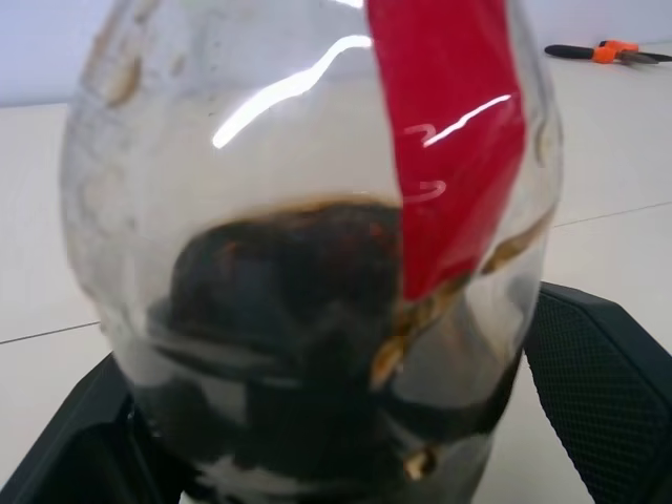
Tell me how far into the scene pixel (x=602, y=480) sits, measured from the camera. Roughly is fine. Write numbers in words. Seven centimetres.
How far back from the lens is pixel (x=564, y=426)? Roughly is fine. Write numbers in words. Seven centimetres.
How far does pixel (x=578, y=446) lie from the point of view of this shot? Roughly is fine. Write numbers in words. Seven centimetres.
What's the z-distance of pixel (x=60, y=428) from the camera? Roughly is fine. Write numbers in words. Six centimetres.
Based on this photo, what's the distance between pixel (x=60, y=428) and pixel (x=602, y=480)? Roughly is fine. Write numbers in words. Nine centimetres.
